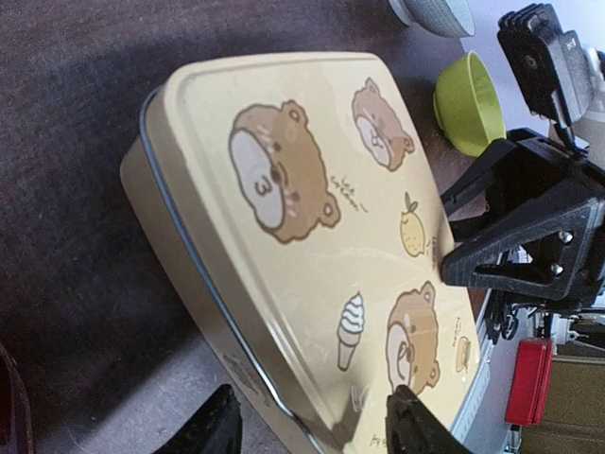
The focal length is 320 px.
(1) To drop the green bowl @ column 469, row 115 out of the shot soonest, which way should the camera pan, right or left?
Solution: left
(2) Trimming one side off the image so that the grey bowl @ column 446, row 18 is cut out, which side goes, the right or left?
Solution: right
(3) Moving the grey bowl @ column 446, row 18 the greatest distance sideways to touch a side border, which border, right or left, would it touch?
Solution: left
